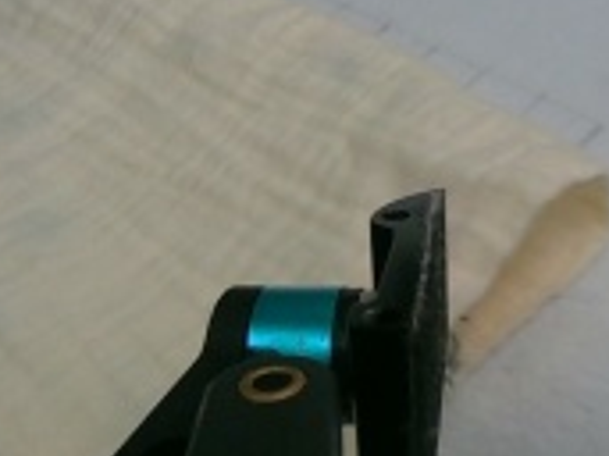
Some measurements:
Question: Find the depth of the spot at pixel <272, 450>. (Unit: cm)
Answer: 6.2cm.

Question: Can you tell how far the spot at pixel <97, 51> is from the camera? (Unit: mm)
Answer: 262mm.

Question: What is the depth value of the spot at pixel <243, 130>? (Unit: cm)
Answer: 22.1cm.

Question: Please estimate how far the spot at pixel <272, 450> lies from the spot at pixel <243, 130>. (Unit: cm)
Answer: 16.6cm.

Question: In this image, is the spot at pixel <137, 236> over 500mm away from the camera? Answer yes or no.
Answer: No.

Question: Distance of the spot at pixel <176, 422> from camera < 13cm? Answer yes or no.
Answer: Yes.

